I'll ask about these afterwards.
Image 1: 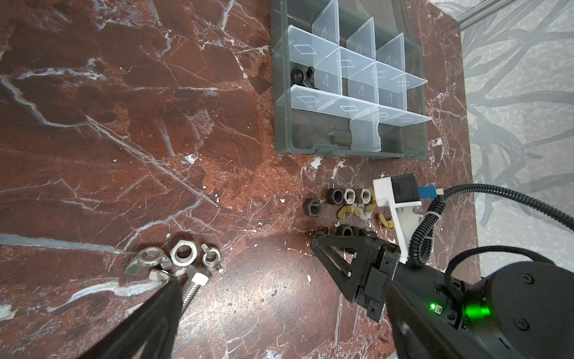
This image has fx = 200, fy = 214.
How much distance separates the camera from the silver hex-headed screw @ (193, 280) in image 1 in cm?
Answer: 19.8cm.
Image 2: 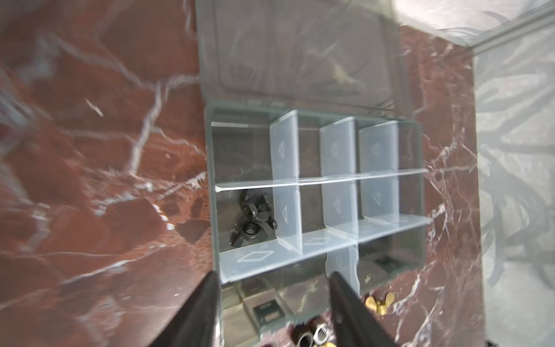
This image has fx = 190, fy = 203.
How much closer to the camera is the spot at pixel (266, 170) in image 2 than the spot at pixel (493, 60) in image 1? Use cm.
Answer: 34.2cm.
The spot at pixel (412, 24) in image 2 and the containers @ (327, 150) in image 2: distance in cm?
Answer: 32.6cm.
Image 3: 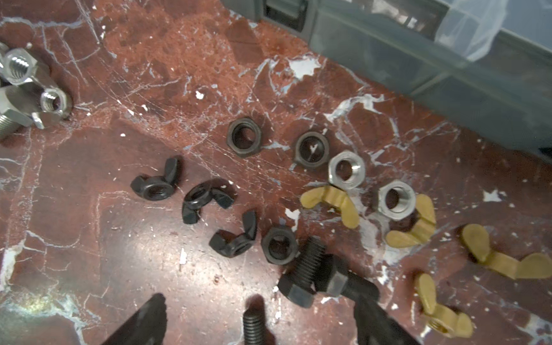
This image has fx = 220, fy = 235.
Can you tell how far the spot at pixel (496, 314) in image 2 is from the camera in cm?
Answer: 50.8cm.
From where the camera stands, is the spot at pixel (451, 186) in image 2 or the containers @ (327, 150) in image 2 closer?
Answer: The containers @ (327, 150) in image 2.
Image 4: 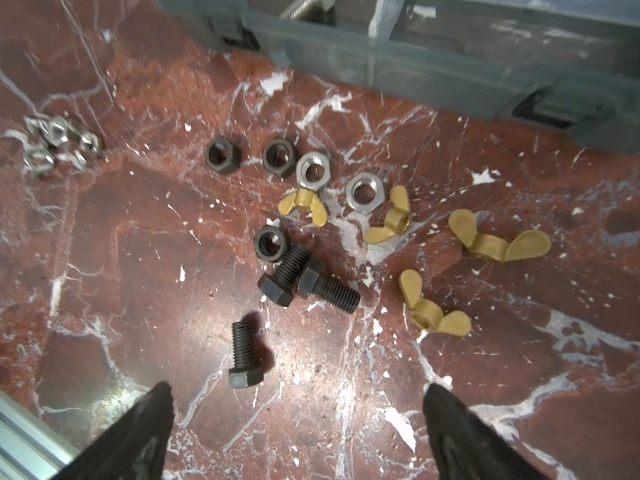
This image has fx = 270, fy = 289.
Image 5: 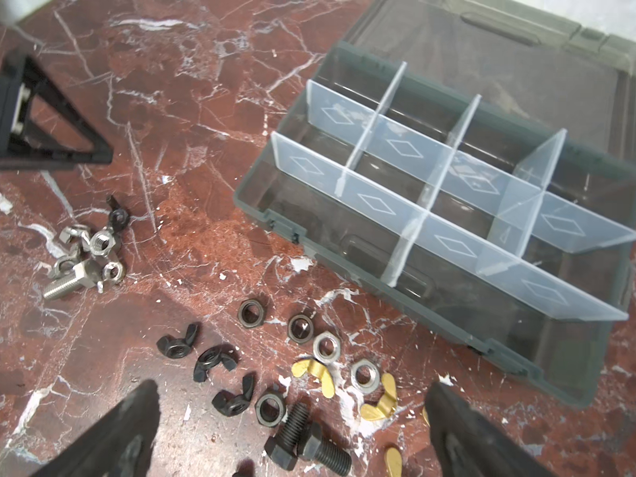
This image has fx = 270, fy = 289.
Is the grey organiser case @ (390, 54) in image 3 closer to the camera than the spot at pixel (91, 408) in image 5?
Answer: Yes.
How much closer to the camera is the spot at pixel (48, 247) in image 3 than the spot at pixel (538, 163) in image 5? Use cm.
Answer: 11.3cm.
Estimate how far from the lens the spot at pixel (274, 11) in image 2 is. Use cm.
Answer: 23.3cm.
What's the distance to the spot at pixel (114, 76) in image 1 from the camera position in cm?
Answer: 19.4cm.
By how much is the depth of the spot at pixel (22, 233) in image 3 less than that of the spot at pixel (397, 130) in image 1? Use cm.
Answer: 25.7cm.
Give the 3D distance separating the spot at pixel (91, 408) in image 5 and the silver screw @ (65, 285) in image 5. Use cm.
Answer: 10.7cm.
